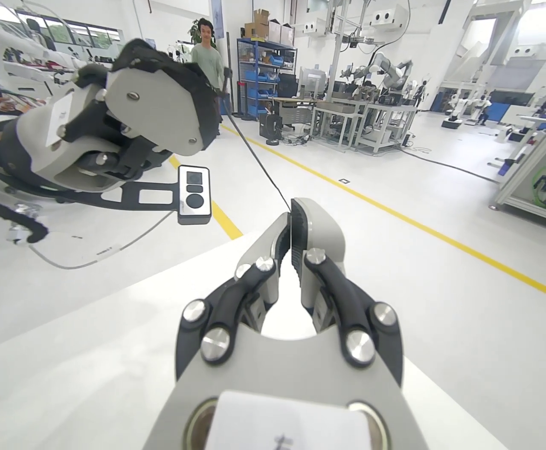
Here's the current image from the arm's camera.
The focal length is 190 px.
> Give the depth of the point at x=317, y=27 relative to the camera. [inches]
Around 197.9 in.
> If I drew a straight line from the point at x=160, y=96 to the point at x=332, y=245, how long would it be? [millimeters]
Around 126 mm, point to point.
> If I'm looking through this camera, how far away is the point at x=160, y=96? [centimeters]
10.8 cm, roughly.
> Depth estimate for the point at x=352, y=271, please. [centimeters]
133.4 cm.
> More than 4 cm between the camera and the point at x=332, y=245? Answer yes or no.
yes
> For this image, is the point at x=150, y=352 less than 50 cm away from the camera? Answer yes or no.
yes
